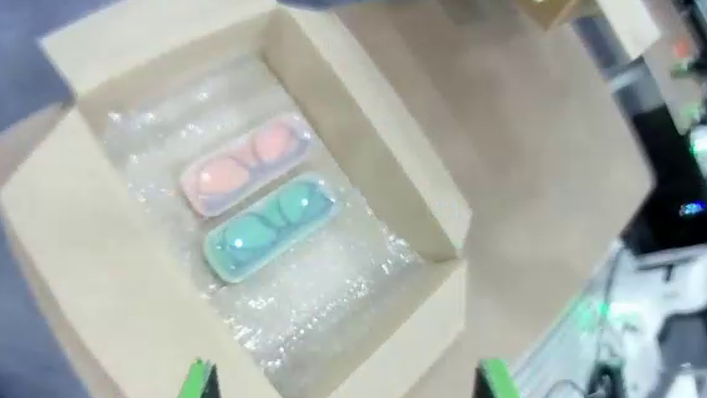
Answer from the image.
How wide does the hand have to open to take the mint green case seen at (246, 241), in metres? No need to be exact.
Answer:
0.06 m
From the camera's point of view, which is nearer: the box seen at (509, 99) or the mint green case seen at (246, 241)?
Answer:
It looks like the mint green case is nearer.
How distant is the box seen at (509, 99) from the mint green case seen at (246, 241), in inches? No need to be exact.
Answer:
It comes to 21 in.
